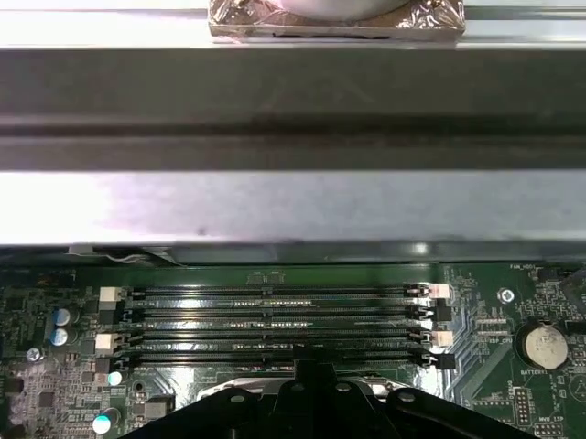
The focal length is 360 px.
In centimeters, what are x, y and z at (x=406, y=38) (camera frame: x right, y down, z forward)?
(7.2, -11.7, 22.7)

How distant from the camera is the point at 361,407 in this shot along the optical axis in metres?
0.101

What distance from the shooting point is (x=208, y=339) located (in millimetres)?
175

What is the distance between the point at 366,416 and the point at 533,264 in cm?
13.4

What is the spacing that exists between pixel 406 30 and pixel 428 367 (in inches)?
7.70

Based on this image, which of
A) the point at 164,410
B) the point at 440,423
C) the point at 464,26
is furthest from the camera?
the point at 464,26

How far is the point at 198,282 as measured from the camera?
0.180 m

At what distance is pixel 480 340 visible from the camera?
0.177 metres

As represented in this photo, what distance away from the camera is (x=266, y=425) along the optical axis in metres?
0.090

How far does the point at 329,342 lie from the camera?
0.570 ft

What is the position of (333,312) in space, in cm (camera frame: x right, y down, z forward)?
(2.0, 4.3, 17.7)

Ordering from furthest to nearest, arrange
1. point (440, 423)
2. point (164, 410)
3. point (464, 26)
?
point (464, 26), point (164, 410), point (440, 423)

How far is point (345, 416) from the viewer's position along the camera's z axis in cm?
9.6

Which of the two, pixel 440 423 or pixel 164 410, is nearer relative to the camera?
pixel 440 423

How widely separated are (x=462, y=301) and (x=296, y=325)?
8.4 centimetres

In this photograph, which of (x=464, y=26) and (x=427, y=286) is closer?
(x=427, y=286)

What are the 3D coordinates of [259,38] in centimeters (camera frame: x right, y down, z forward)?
(-2.1, -11.9, 23.0)

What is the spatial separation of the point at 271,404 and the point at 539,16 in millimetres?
279

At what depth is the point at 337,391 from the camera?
0.111 m

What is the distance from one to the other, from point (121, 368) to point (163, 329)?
0.024 meters

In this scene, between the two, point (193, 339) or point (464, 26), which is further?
point (464, 26)

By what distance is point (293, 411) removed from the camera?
0.316 ft

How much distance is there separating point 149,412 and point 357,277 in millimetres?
116
